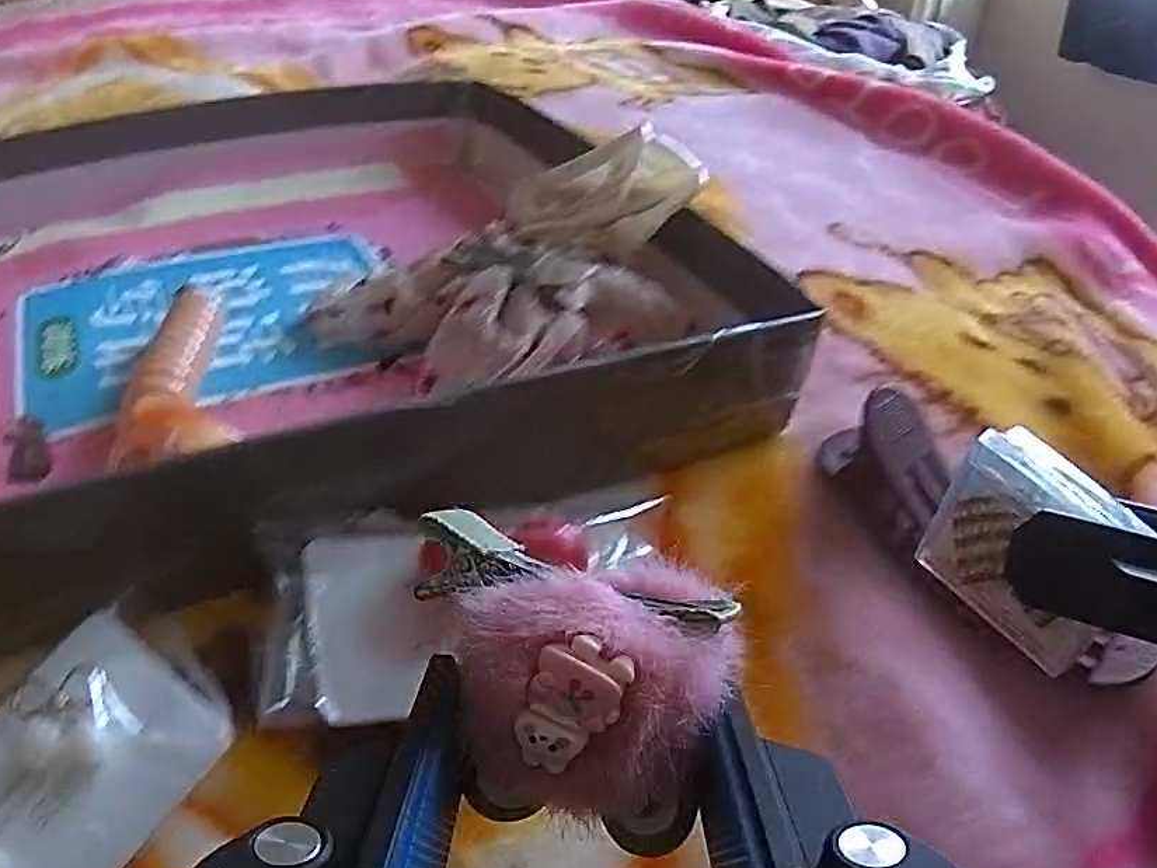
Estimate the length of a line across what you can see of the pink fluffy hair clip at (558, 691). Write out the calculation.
Real size ≈ 3.1 cm
Edge pixels: (531, 810), (587, 573)
Size in pixels = √((587 − 531)² + (810 − 573)²) = 244 px
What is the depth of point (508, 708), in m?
0.100
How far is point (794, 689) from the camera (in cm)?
18.2
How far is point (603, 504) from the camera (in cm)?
21.0
